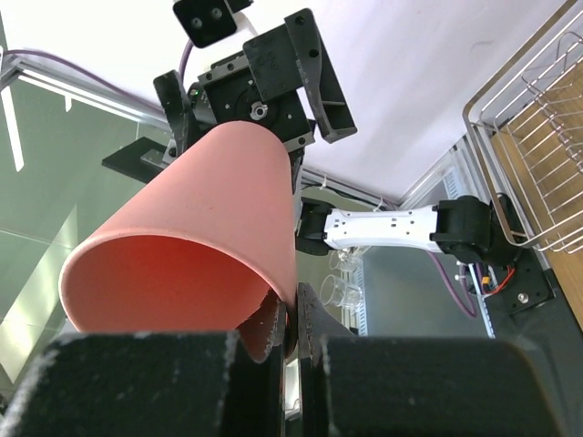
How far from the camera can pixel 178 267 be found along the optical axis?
16.9 centimetres

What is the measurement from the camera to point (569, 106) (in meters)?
0.559

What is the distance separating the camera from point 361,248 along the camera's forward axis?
107.5cm

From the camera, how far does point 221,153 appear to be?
0.548 ft

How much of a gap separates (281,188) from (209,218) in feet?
0.200

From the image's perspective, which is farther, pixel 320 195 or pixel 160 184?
pixel 320 195

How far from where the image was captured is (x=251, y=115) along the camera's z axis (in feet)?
0.989

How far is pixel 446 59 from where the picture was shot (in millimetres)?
656

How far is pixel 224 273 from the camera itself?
0.179 metres

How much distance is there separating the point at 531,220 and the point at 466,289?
0.527 feet

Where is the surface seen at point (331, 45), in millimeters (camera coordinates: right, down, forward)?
(65, -324, 651)

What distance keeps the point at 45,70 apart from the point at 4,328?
172.4cm

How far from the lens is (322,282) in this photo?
1.174 m

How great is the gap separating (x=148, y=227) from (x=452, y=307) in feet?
2.191

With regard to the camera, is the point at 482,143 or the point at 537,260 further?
the point at 482,143

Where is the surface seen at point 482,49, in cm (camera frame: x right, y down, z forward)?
(33.8, -31.0, 63.7)

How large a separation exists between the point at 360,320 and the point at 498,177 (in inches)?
19.70

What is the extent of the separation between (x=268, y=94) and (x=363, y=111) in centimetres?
51.6

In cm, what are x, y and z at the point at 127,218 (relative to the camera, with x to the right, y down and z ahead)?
(-5.1, -0.1, 10.9)

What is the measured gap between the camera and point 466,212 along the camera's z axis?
513 mm

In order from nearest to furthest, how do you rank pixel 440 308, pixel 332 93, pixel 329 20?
pixel 332 93 → pixel 329 20 → pixel 440 308

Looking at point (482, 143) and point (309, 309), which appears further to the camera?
point (482, 143)

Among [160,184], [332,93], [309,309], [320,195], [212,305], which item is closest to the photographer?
[309,309]
